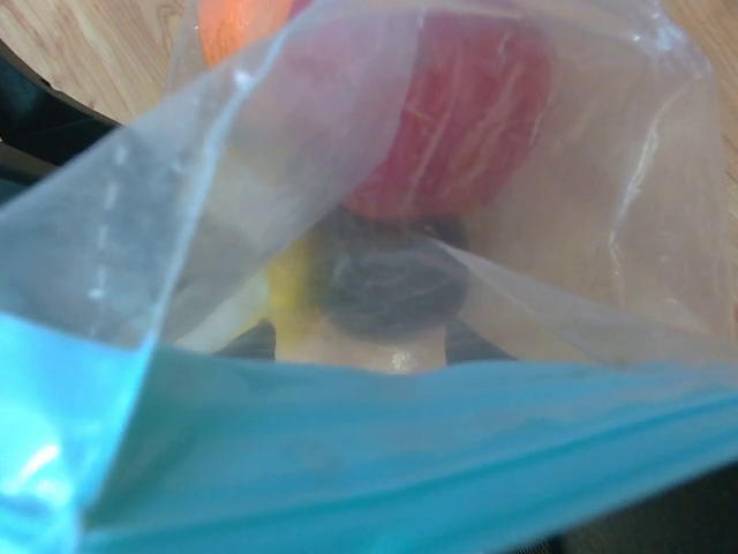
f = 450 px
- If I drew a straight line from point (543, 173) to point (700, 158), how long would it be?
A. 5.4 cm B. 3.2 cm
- A. 5.4 cm
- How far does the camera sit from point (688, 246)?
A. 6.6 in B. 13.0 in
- A. 6.6 in
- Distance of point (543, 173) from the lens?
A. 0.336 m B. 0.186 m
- B. 0.186 m
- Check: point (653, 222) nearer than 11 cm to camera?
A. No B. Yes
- A. No
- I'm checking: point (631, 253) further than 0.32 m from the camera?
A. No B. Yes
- A. No
